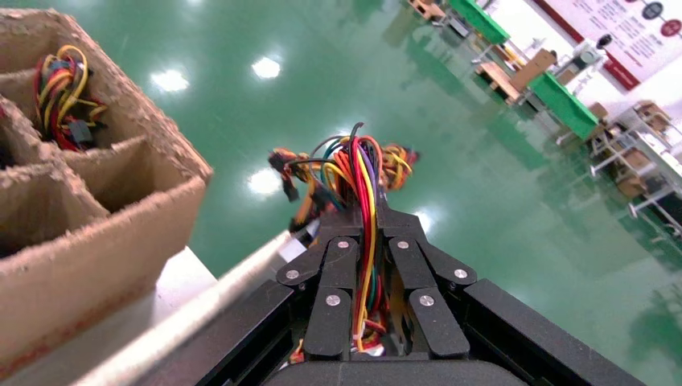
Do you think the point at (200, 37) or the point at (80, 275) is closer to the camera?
the point at (80, 275)
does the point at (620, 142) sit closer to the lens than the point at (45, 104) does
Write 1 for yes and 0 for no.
0
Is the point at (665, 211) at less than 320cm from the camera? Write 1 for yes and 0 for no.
0
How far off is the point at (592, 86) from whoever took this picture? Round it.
536cm
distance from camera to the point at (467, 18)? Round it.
499cm
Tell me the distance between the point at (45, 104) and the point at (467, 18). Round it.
567cm
